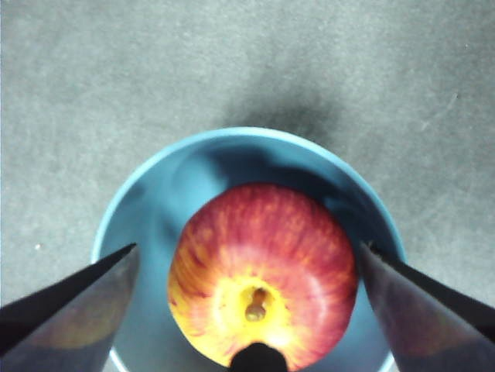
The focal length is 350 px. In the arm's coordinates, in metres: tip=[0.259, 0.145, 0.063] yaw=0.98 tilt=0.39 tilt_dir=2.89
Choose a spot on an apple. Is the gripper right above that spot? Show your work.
Apple: at (262, 274)
Where the gripper would land: (253, 252)
Error right in the picture: about 0.004 m
Error up in the picture: about -0.004 m
Picture right, in the arm's axes = (cos(yaw), sin(yaw)) = (cos(0.98), sin(0.98)) = (0.557, 0.830)
Picture up, in the arm's axes = (-sin(yaw), cos(yaw)) = (-0.830, 0.557)
Move = error right * picture right + error up * picture up = 0.004 * (0.557, 0.830) + (-0.004) * (-0.830, 0.557) = (0.006, 0.001) m
Goal = tip + move = (0.259, 0.145) + (0.006, 0.001) = (0.265, 0.146) m
Distance to move = sqrt(0.006^2 + 0.001^2) = 0.006 m
Lined up (within 0.02 m)? 0.006 < 0.02, so yes
